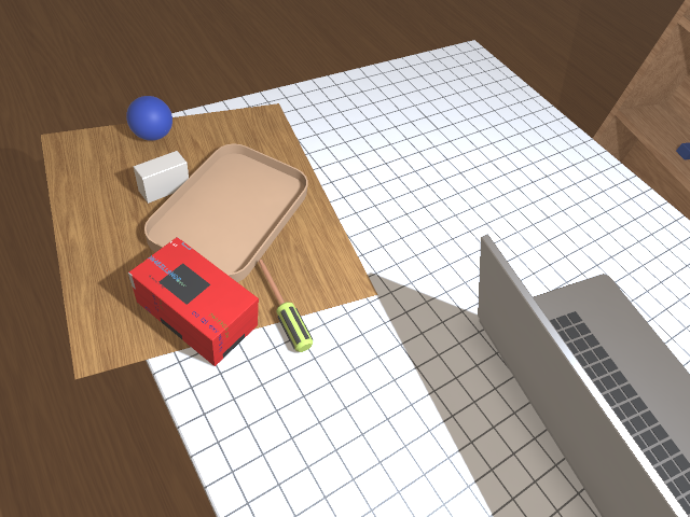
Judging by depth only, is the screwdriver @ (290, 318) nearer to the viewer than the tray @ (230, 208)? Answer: yes
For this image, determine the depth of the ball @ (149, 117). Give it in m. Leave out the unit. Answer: 0.785
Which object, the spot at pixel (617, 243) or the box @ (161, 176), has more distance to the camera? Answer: spot at pixel (617, 243)
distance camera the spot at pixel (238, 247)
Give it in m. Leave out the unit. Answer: 0.732
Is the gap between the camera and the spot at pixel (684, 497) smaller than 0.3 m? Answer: no
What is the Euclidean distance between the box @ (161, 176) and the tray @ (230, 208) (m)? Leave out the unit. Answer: 0.104
